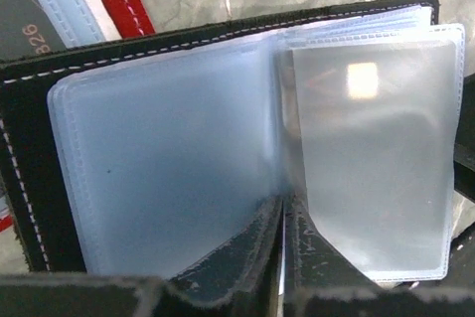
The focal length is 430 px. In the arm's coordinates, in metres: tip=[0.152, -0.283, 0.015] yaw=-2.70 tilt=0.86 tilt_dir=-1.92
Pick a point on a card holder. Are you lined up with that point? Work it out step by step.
Card holder: at (13, 83)
Where the gripper would land, going straight down: (283, 203)
Gap right in the picture ~ -0.073 m
Gap up in the picture ~ 0.050 m
Picture right, in the arm's axes = (cos(yaw), sin(yaw)) = (cos(-2.70), sin(-2.70)) = (-0.904, -0.427)
Picture up, in the arm's axes = (-sin(yaw), cos(yaw)) = (0.427, -0.904)
Move = gap right * picture right + gap up * picture up = -0.073 * (-0.904, -0.427) + 0.050 * (0.427, -0.904) = (0.087, -0.014) m
New position = tip + move = (0.152, -0.283) + (0.087, -0.014) = (0.239, -0.297) m
Distance to move = sqrt(0.087**2 + (-0.014)**2) = 0.088 m
Lined up (within 0.02 m)? 0.088 >= 0.02, so no
